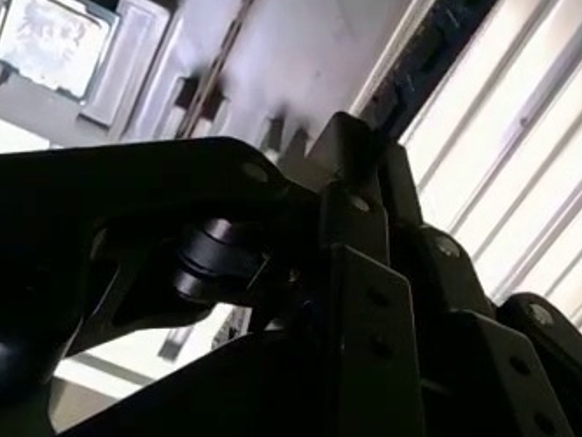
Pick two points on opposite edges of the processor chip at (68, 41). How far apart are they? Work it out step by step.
Actual size ≈ 3.6 cm
Endpoints: (3, 14), (104, 57)
Apparent size = √((104 - 3)² + (57 - 14)²) = 110 px
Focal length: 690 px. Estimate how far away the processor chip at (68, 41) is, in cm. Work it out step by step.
Depth = focal length × actual size / apparent size = 690 × 3.6 / 110 = 22.6 cm
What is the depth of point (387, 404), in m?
0.073
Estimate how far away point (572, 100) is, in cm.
26.5
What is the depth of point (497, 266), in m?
0.303
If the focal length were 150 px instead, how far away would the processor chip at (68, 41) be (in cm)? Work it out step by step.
Depth = focal length × actual size / apparent size = 150 × 3.6 / 110 = 4.9 cm
